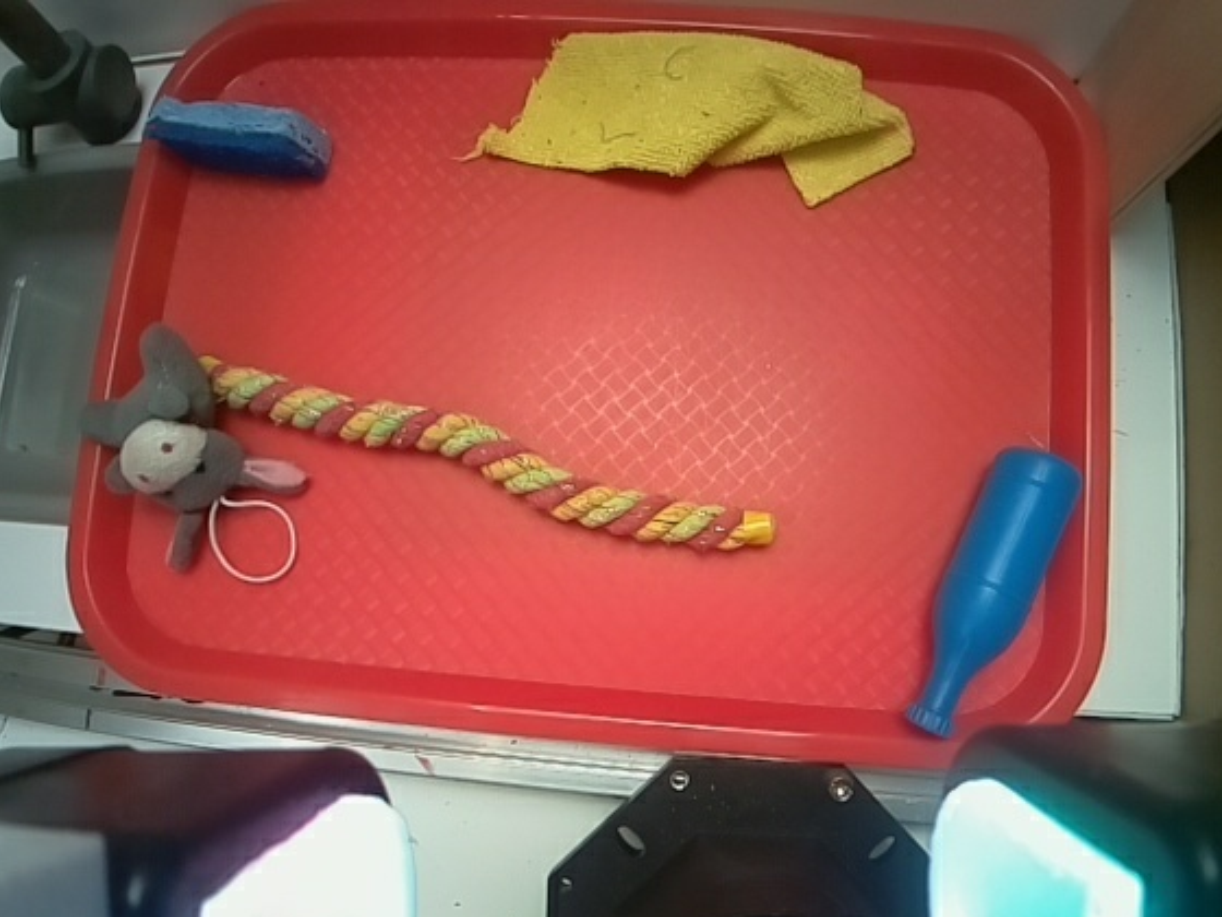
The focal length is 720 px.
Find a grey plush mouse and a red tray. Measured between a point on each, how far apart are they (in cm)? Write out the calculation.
Grey plush mouse: pixel (175, 450), depth ≈ 26.5 cm
Red tray: pixel (638, 680), depth ≈ 28.4 cm
Offset in the image plane ≈ 19.7 cm
Depth offset = 28.4 − 26.5 = 1.9 cm
Total distance = √(offset in the image plane² + depth offset²) = √(19.7² + 1.9²) = 19.8 cm
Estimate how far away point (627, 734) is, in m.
0.272
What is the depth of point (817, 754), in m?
0.267
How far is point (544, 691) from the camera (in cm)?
28.2
